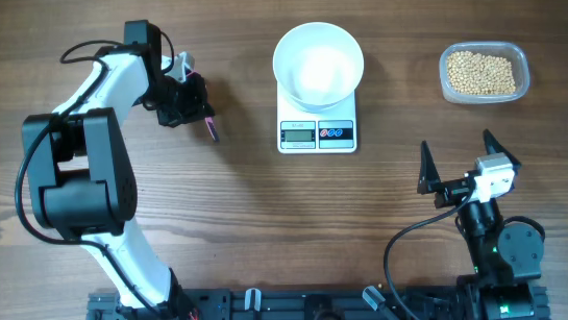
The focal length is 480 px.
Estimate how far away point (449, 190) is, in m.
0.679
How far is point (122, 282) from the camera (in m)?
0.612
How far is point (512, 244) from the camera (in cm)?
58.8
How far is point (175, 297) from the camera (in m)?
0.697
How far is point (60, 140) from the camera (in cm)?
52.0
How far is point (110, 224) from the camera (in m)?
0.509
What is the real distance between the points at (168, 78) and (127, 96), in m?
0.195
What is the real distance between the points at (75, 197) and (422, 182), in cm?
49.0
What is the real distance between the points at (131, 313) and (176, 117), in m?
0.328
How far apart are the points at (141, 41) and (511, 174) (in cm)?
60.1
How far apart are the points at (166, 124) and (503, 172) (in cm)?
56.4
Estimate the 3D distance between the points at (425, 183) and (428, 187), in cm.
0.7
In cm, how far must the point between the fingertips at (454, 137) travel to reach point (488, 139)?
4.9
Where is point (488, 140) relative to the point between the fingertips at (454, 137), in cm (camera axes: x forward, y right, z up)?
-0.3, 5.1, -0.5
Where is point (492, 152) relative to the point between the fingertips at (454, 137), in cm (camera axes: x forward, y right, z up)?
-0.2, 5.8, -2.4
